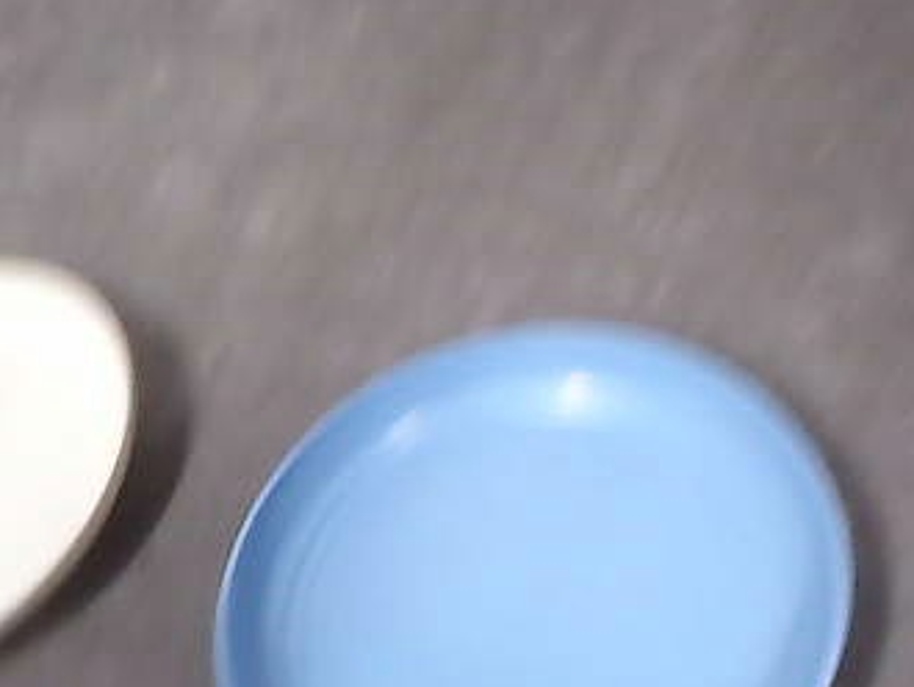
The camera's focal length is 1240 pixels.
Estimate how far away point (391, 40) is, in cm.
58.7
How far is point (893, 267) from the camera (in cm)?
44.5
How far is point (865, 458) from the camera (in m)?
0.41
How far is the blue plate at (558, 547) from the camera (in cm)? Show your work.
Physical span ≈ 19.9 cm
Edges: (218, 650), (852, 564)
Apparent span = √((852 − 218)² + (650 − 564)²) = 640 px
Distance from the camera = focal length × physical span / apparent span = 1240 × 19.9 / 640 = 38.6 cm
